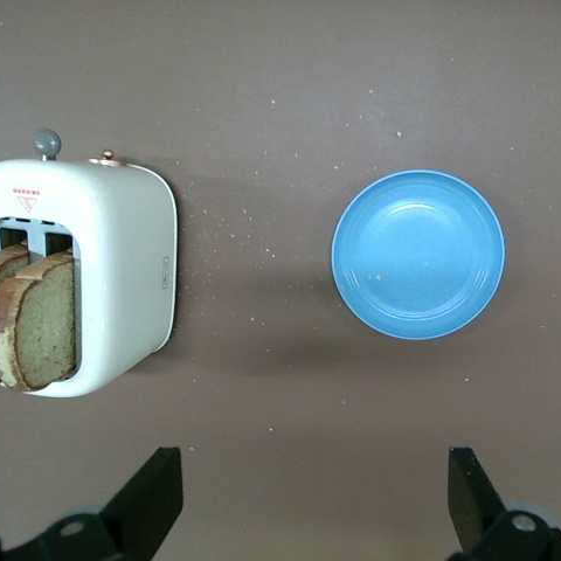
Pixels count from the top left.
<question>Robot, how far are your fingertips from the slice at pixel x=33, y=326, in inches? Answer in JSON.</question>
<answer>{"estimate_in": 12.4}</answer>
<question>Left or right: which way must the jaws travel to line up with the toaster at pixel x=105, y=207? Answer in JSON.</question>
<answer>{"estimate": "left"}</answer>
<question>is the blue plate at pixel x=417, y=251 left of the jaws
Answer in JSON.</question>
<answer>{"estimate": false}</answer>
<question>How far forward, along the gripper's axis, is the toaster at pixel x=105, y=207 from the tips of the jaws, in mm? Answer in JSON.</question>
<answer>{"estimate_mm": 250}</answer>
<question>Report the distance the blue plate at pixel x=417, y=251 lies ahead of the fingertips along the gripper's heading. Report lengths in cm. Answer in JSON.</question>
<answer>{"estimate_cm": 38.3}</answer>
